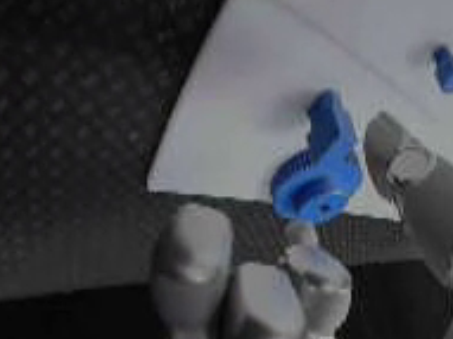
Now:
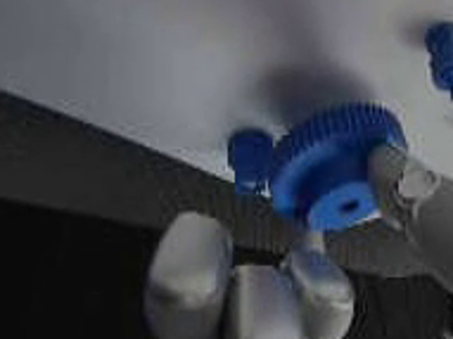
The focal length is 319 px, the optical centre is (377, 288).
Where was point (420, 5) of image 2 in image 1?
out of view
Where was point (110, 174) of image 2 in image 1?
[331, 237]
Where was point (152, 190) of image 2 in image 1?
[348, 240]
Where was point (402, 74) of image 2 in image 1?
out of view
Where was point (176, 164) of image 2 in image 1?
[370, 221]
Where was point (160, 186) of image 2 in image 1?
[354, 236]
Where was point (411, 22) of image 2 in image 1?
out of view
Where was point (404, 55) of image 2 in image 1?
out of view
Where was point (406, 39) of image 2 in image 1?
out of view
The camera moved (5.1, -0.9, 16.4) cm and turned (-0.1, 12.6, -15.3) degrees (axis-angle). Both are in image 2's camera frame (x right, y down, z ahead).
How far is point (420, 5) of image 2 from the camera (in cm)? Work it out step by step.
Same point in image 1: out of view, so can't triangulate
Estimated depth ≈ 8.7 cm
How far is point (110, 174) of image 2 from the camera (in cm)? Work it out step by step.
Same point in image 1: (331, 237)
Lens distortion: too large to triangulate
Estimated depth ≈ 14.1 cm
